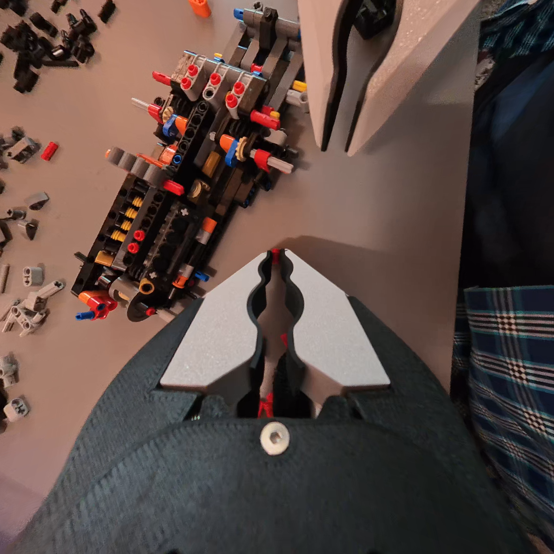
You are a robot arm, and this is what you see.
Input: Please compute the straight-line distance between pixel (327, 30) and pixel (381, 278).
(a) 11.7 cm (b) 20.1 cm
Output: a
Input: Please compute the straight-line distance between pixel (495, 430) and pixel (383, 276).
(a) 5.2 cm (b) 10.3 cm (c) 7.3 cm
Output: b
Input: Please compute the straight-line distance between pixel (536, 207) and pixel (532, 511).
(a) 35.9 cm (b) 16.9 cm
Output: b
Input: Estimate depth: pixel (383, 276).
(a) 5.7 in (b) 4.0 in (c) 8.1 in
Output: a
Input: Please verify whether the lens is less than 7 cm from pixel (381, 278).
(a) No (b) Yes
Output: a
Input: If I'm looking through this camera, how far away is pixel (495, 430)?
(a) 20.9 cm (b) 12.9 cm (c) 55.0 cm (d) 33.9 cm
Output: b
